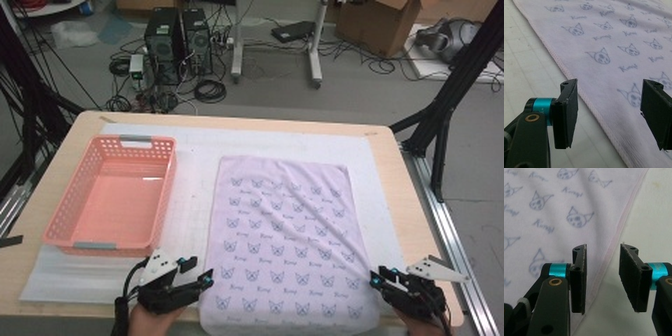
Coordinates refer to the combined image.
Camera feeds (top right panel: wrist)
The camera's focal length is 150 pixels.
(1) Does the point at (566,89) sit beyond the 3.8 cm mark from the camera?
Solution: Yep
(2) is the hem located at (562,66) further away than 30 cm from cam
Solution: Nope
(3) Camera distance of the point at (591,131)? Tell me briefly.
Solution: Looks like 12.2 cm.
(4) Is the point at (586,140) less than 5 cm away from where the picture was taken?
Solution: Nope
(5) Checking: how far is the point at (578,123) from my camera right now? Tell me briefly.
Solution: About 12.4 cm from the camera.
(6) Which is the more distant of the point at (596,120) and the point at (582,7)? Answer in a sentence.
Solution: I'd go with the point at (582,7).
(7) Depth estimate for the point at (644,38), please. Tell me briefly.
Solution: Depth: 24.4 cm.
